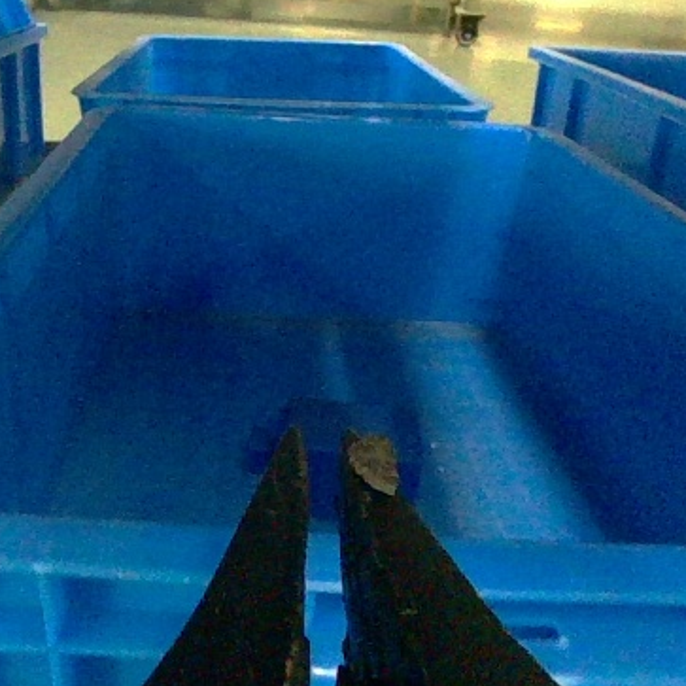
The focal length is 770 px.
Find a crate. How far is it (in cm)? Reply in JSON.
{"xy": [239, 74], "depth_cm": 94.5}
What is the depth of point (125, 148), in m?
0.53
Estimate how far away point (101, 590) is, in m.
0.15
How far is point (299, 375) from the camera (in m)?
0.52
